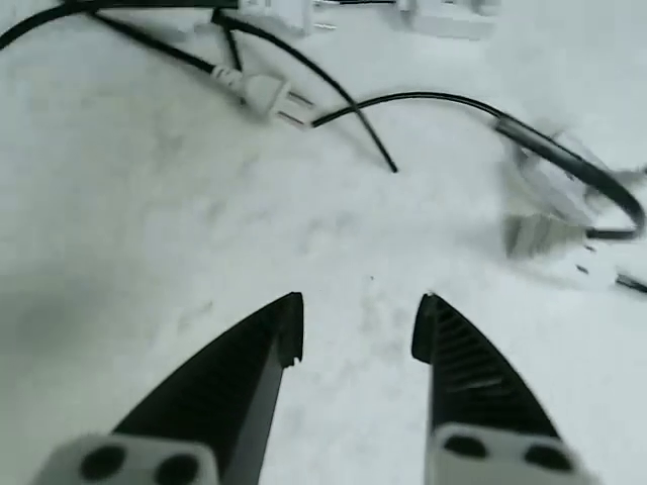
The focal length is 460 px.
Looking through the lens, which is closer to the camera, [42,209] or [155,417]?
[155,417]

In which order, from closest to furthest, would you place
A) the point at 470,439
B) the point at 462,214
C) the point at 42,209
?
the point at 470,439 < the point at 42,209 < the point at 462,214

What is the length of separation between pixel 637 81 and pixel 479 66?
10.2 centimetres

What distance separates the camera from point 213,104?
0.792 ft

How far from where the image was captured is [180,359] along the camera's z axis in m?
0.234

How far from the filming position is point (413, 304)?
25.2cm

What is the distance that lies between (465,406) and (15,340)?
222 mm

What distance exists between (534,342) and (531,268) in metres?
0.042

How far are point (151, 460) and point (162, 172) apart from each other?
18.7 cm

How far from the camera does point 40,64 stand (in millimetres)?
231

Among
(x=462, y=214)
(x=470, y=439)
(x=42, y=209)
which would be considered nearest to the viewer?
(x=470, y=439)

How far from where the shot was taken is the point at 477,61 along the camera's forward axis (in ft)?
0.861

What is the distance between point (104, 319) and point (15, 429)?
0.216 feet

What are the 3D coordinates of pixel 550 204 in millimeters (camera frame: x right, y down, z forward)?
(134, -19, 266)

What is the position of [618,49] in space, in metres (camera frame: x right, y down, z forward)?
(0.181, -0.113, 0.276)

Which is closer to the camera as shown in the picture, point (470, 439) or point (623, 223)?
point (470, 439)

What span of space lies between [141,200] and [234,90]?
0.246ft

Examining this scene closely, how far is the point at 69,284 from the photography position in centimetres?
22.8

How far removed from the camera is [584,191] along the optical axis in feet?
0.809

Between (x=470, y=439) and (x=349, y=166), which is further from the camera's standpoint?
(x=349, y=166)

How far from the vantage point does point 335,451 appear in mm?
243

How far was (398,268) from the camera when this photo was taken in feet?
0.825

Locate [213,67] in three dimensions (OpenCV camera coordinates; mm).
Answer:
(-54, -89, 240)
